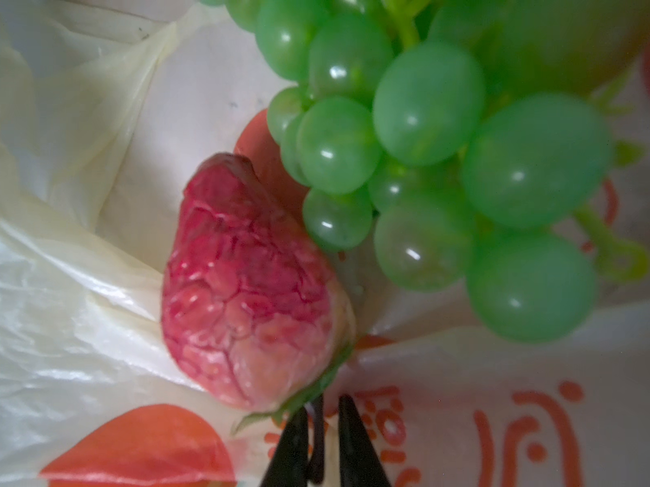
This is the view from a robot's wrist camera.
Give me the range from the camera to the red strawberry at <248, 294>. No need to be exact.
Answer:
I'd estimate 0.06 m.
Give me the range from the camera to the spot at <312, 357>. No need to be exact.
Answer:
I'd estimate 0.07 m.
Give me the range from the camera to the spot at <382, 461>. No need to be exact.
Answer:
I'd estimate 0.09 m.
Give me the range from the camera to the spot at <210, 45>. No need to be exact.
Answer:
I'd estimate 0.10 m.
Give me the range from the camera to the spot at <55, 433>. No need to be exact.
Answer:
I'd estimate 0.08 m.
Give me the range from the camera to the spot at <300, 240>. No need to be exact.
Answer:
I'd estimate 0.07 m.
